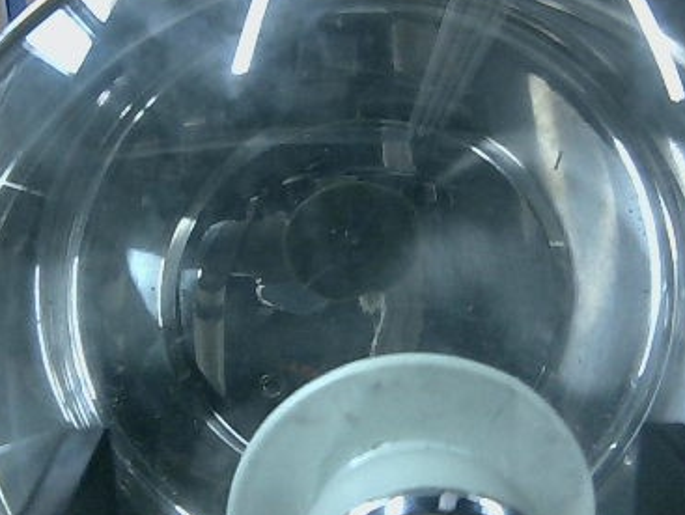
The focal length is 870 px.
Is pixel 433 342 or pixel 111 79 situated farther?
pixel 433 342

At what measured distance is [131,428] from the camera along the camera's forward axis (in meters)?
0.287

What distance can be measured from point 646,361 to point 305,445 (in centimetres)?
14.5

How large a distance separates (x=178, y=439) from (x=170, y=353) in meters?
0.030

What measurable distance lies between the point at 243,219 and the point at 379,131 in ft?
0.173

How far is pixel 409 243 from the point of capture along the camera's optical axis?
0.289 metres

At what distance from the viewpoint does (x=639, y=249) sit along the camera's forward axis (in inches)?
10.23

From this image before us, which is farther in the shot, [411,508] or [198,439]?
[198,439]

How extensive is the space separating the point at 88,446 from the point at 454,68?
161mm

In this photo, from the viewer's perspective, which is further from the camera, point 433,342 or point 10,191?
point 433,342

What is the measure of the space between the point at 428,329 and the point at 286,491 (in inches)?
5.72

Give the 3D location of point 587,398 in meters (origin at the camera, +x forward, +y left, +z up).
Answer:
(0.280, -0.077, -0.044)

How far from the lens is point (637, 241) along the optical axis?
10.22 inches

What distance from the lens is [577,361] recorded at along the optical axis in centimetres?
28.3

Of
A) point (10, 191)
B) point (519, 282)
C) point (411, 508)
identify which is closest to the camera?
point (411, 508)

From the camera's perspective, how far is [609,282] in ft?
0.889

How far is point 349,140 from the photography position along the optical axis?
273 mm

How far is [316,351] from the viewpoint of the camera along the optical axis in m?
0.298

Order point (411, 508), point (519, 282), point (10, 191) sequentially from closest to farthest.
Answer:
point (411, 508) → point (10, 191) → point (519, 282)

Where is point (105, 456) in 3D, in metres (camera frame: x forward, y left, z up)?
(0.136, 0.037, -0.031)

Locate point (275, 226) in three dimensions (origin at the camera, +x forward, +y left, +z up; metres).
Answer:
(0.287, 0.022, 0.010)

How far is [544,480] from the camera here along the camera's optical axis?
0.154m

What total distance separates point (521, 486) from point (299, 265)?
0.505 feet
